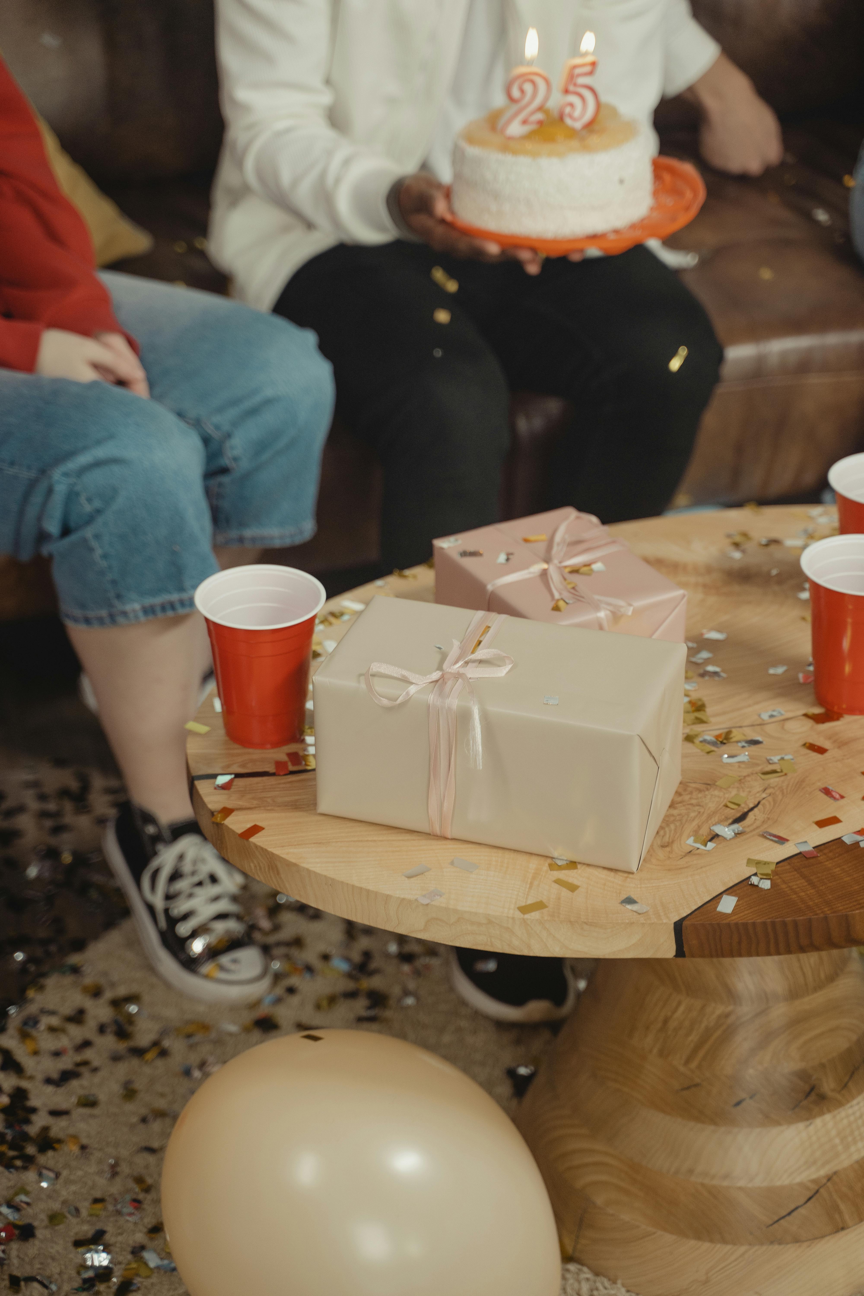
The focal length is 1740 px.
(1) Give me the range from the camera to the black sneaker located at 185,907. Give it in centimeters.
Solution: 155 cm
(2) How long is the pink wrapped gift box located at 558,575 in reality in centimeters?
Solution: 19 cm
(3) Tell me how long the beige wrapped gift box located at 531,730 is, end to end. Give it in centimeters.
Solution: 23 cm
(4) Teleop here, how wide is the black sneaker located at 185,907 so I can set the jaws in centimeters?
Solution: 10 cm
(5) If I'm looking through this camera, how far away is the orange plate located at 656,224 in centimeters?
Solution: 171 cm
(6) Now find how far the white frosted cake located at 552,176 is from the black sneaker located at 185,907. Give it in centimeters.
Solution: 76 cm
(7) how big is the white frosted cake located at 552,176 lengthwise
Give it in centimeters.
Solution: 19 cm
